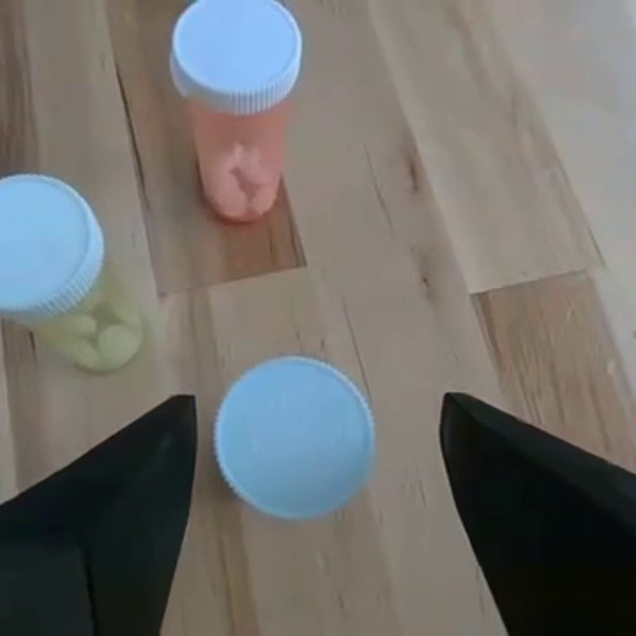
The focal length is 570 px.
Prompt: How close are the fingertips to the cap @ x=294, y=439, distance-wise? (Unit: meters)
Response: The cap @ x=294, y=439 lies roughly 0.019 metres from the fingertips.

